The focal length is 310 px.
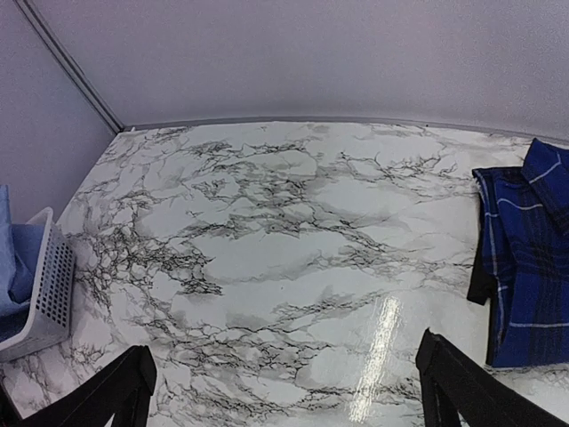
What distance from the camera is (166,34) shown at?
479 mm

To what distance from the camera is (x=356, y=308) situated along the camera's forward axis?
1.019 ft

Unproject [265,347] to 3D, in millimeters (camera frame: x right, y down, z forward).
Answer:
(-13, 150, 316)

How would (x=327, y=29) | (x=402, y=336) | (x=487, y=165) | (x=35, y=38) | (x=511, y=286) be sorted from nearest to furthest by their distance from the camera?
(x=511, y=286), (x=402, y=336), (x=487, y=165), (x=327, y=29), (x=35, y=38)

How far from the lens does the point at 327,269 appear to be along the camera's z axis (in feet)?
1.144

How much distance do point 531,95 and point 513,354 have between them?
0.360 metres

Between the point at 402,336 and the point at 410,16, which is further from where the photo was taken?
the point at 410,16

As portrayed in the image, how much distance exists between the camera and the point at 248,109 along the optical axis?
0.586 meters

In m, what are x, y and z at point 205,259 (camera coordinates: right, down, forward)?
(-0.099, 0.067, 0.414)

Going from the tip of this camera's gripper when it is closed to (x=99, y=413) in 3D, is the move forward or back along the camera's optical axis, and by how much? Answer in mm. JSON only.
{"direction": "back", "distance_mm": 36}

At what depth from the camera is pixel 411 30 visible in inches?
13.16

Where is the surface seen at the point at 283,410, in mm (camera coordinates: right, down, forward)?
(6, 204, 269)

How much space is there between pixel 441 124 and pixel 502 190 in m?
0.202

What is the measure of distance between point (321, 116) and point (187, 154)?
26.7cm

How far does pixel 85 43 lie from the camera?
1.818ft

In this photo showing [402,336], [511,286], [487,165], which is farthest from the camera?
[487,165]

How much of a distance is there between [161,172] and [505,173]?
0.568m

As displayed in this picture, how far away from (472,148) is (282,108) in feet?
1.112

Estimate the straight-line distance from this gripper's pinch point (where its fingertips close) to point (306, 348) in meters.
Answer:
0.231

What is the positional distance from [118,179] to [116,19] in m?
0.349

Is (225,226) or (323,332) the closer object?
(323,332)

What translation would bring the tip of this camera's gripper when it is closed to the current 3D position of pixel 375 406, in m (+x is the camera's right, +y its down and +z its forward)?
(0.094, 0.137, 0.150)

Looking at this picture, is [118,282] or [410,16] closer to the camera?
[410,16]

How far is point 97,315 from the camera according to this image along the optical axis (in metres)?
0.417

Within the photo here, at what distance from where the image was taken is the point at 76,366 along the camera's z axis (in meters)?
0.371

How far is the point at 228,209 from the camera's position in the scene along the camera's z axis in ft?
1.491

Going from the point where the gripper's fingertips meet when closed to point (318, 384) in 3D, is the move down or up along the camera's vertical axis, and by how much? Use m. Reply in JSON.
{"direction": "down", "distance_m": 0.124}
